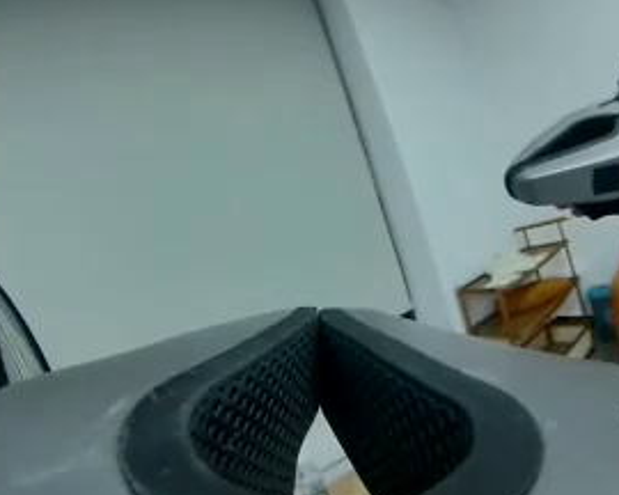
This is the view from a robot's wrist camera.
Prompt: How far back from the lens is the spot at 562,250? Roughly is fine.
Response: 1.8 metres

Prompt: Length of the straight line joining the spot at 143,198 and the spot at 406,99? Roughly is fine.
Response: 1.3 metres

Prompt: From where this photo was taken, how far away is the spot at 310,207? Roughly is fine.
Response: 1.6 metres

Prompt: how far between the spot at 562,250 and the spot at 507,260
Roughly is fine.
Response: 0.5 metres

